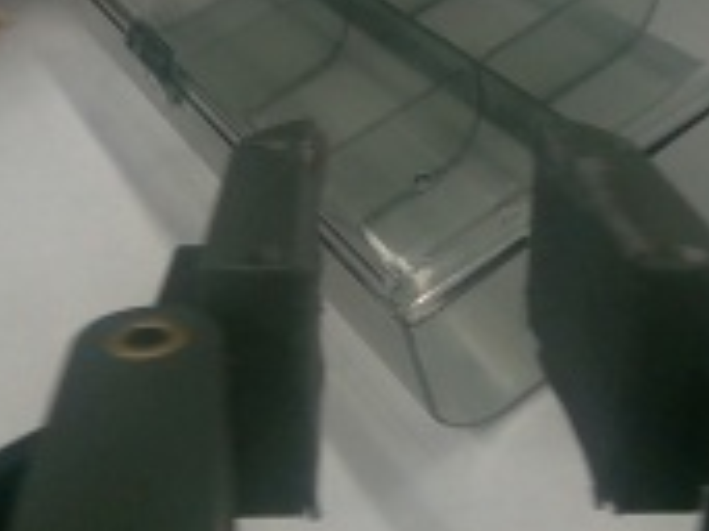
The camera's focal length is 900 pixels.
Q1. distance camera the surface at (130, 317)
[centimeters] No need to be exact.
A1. 8

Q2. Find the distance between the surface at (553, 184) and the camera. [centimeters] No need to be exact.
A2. 9

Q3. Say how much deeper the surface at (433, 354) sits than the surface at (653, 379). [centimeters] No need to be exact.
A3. 7

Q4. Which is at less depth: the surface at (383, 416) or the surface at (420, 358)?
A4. surface at (420, 358)

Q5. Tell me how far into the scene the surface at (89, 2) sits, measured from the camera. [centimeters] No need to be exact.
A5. 24

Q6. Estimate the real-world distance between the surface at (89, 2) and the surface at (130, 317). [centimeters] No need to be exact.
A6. 19

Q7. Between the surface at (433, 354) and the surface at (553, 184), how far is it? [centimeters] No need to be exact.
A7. 6

